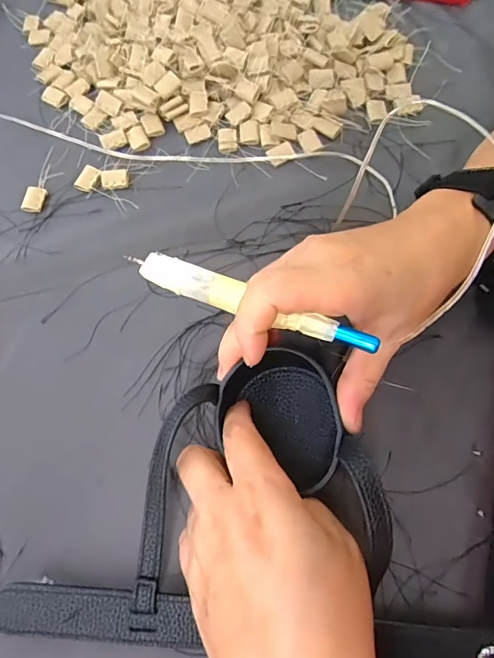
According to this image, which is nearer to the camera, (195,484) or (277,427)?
(195,484)

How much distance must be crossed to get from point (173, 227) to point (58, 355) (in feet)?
0.40

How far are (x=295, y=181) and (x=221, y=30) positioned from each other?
5.59 inches

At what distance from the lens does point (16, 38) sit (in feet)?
1.34

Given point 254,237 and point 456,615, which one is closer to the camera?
point 456,615

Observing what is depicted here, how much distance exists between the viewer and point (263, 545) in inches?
7.37

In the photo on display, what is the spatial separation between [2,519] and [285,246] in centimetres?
25.2

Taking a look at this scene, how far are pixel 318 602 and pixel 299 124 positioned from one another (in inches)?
12.64

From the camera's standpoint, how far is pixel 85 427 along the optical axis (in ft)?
0.95

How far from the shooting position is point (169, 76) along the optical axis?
14.12 inches

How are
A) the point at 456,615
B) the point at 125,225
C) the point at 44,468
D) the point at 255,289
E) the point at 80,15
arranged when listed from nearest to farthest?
the point at 255,289 < the point at 456,615 < the point at 44,468 < the point at 125,225 < the point at 80,15

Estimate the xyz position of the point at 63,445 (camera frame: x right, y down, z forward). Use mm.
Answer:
(-117, 74, 286)

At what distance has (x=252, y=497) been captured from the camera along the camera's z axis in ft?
0.67

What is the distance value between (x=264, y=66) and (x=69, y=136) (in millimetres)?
166

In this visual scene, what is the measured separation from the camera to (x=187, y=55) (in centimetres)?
36.0

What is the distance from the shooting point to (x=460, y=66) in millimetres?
365

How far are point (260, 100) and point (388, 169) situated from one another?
0.12 meters

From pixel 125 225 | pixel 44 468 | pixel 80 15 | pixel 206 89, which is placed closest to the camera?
pixel 44 468

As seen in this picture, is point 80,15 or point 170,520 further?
point 80,15

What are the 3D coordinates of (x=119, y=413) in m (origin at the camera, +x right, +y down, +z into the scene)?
(-0.083, 0.054, 0.291)

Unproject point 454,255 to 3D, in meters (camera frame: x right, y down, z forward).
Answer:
(0.110, -0.039, 0.239)

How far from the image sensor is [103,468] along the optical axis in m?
0.28

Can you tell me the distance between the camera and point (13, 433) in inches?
11.46
